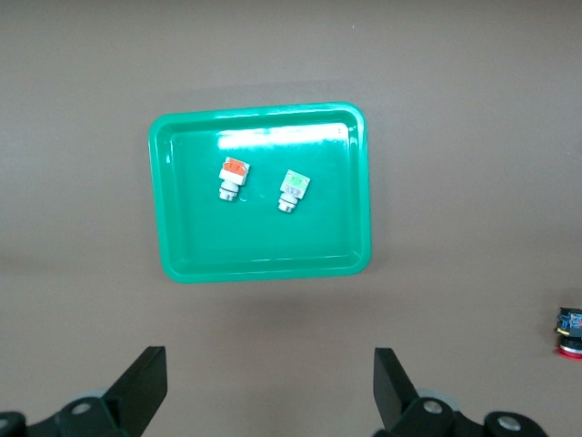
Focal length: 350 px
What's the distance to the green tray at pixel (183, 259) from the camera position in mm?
I'd estimate 581mm.
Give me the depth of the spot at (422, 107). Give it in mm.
I'd estimate 546mm.
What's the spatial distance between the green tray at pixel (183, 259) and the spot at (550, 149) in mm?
Around 612mm.
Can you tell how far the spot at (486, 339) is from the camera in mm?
Around 588mm.
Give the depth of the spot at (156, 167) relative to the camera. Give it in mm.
Looks like 539mm.
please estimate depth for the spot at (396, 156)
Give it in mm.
556mm from the camera.
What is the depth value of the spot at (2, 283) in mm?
Maybe 602mm.
